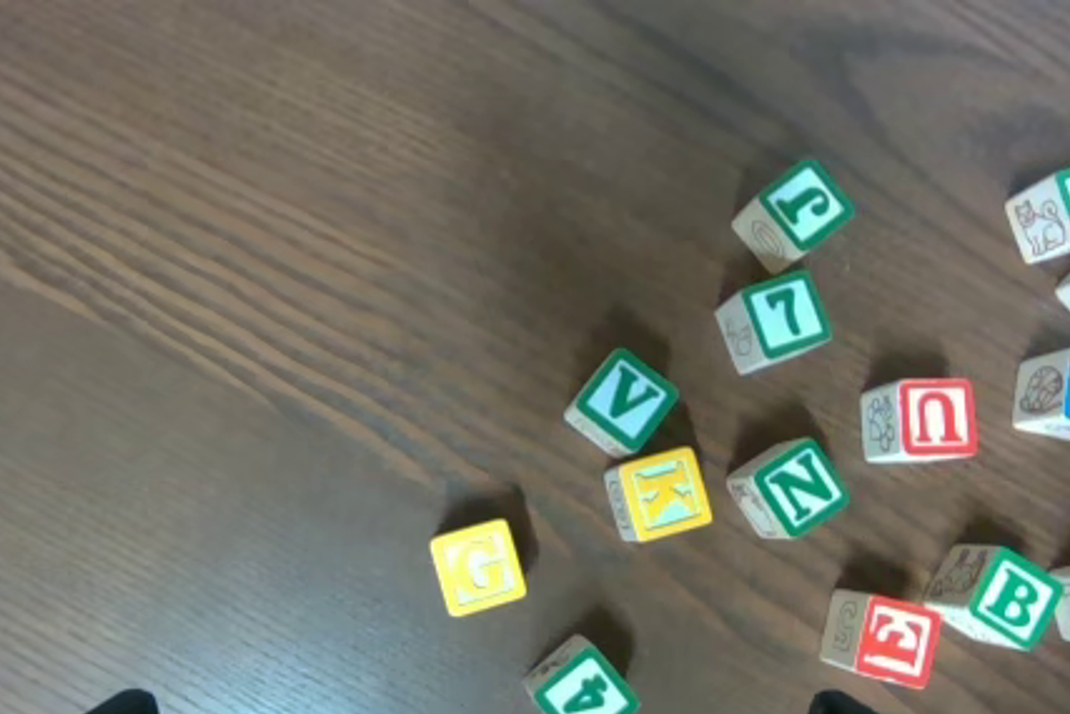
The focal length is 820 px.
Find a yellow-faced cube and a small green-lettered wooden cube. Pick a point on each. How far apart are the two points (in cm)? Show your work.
Yellow-faced cube: pixel (477, 567), depth ≈ 30.3 cm
Small green-lettered wooden cube: pixel (773, 316), depth ≈ 31.7 cm
Gap across the image ≈ 15.0 cm
Depth gap = 31.7 − 30.3 = 1.4 cm
Distance = √(gap across the image² + depth gap²) = √(15.0² + 1.4²) = 15.1 cm
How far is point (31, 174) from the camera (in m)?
0.342
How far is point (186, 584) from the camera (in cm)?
32.9
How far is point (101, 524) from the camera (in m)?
0.329
